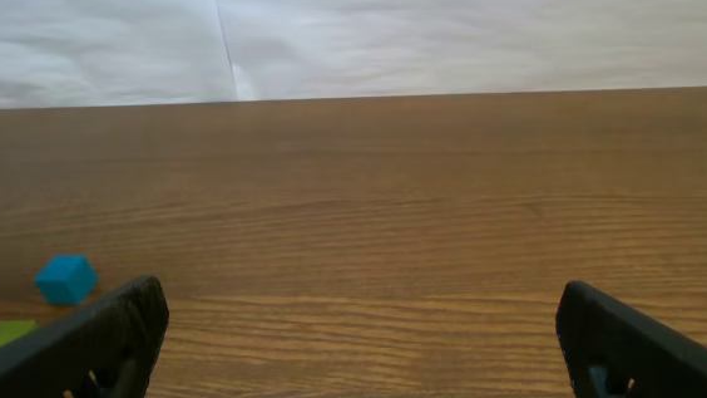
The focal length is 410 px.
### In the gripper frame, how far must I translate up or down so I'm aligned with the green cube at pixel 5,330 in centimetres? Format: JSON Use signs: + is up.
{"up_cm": -14.2}

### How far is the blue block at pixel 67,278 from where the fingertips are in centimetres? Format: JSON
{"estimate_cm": 31.0}

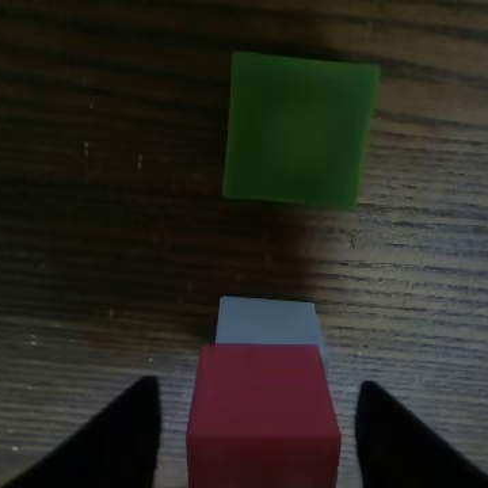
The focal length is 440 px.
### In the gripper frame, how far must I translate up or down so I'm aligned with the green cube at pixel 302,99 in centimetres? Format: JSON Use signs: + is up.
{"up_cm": 6.3}

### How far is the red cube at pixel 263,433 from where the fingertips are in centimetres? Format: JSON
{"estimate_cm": 2.7}

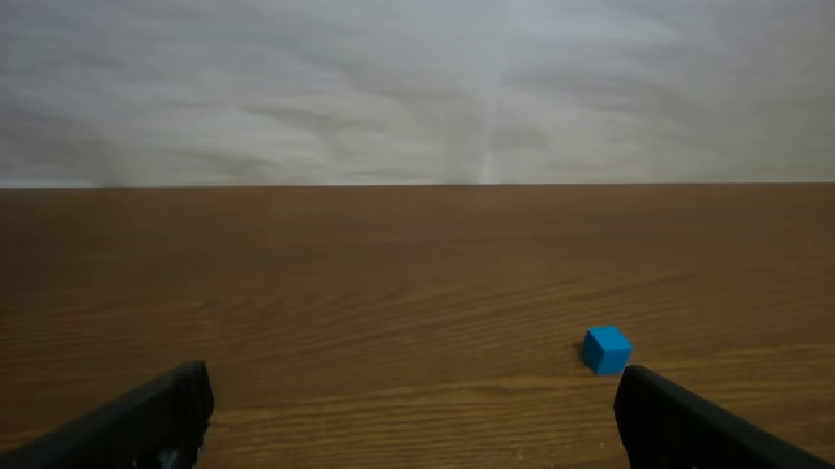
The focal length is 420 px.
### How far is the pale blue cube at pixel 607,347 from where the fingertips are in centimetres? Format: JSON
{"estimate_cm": 28.9}

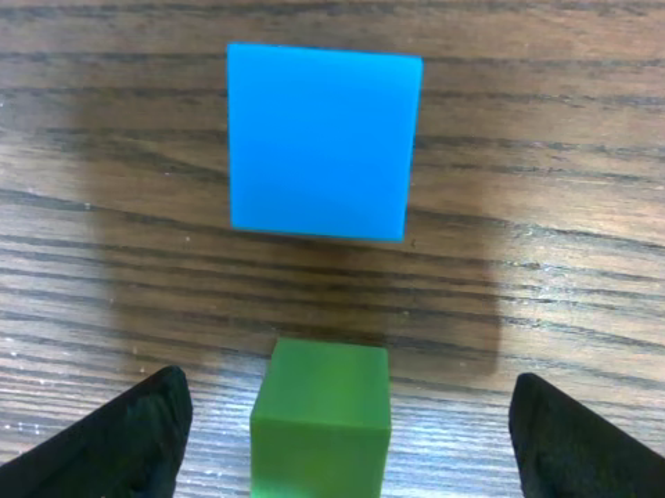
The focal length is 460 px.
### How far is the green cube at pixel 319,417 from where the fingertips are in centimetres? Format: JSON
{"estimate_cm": 1.8}

